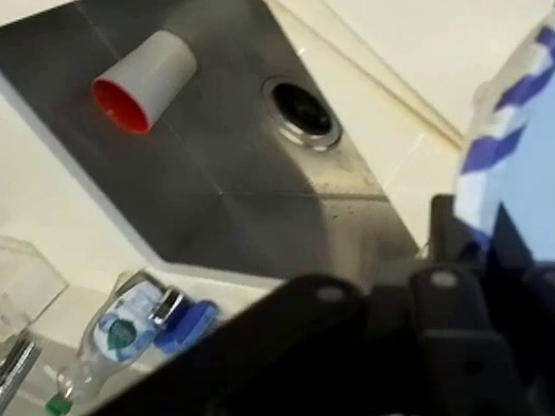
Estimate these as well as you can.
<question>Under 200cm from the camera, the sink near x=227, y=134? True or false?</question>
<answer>True.</answer>
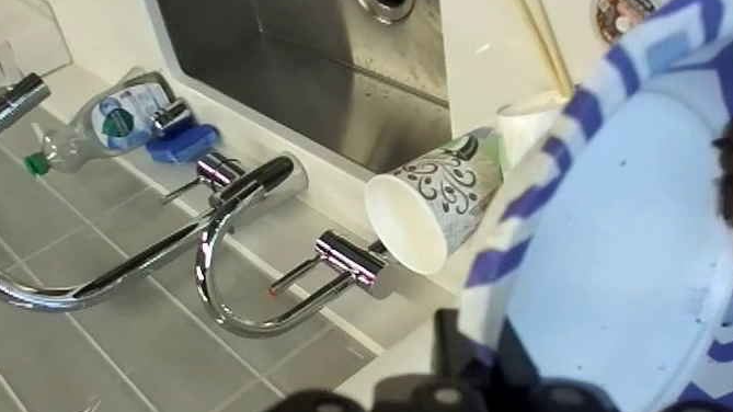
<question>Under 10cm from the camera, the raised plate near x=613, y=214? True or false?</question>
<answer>False.</answer>
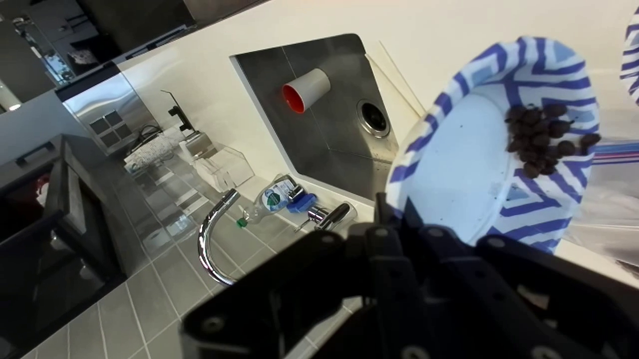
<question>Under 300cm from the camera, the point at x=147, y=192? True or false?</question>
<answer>True.</answer>
